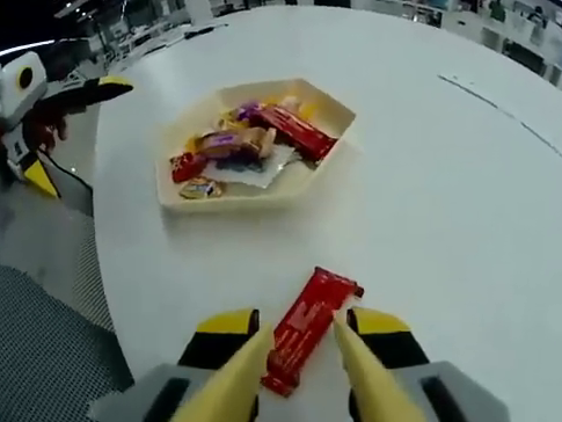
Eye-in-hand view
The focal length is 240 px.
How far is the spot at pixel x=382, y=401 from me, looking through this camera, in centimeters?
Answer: 4.2 centimeters
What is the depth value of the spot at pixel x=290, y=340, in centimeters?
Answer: 13.0 centimeters
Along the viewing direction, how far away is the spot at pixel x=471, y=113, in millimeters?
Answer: 254 millimeters
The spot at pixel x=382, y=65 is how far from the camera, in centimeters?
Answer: 36.5 centimeters
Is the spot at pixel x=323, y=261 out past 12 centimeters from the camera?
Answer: yes
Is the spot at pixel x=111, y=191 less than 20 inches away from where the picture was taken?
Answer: yes
